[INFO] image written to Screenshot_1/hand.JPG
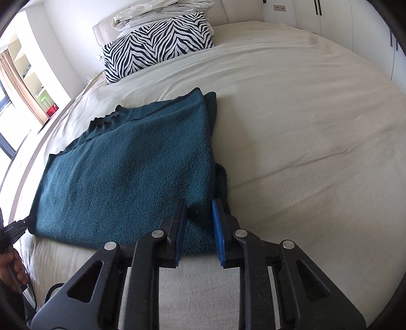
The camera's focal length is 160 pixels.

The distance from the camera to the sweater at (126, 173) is 18.1 centimeters.
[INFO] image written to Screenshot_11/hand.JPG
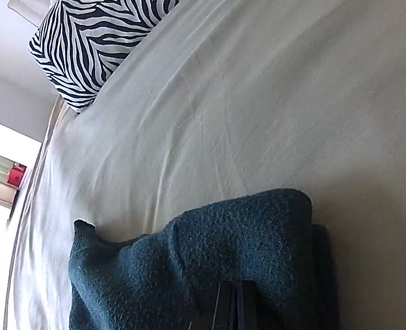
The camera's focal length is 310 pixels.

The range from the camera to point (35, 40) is 67.6 centimeters.
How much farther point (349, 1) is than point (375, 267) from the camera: 6.5 centimeters.
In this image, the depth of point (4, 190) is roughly 213.0 centimeters.
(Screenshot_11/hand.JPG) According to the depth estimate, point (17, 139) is 185.1 centimeters from the camera.
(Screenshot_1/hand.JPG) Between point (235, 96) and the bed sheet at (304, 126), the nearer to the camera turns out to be the bed sheet at (304, 126).
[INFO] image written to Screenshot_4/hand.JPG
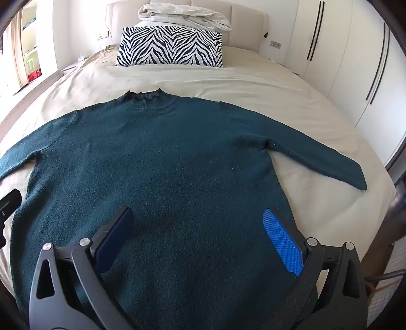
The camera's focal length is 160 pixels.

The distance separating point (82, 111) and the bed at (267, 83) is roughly 61.1 centimeters.
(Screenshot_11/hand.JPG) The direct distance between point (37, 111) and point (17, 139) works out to 25.3 centimeters.
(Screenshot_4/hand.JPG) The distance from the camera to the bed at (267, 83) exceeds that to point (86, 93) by 17.0 centimeters.
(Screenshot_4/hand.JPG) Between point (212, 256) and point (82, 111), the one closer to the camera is point (212, 256).
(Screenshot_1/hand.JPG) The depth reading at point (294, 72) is 23.0 centimeters.
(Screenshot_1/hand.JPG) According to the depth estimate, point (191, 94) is 25.8 centimeters from the camera.
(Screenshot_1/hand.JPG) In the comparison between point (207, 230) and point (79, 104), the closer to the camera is point (207, 230).
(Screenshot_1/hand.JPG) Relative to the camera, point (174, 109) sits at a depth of 24.5 centimeters.
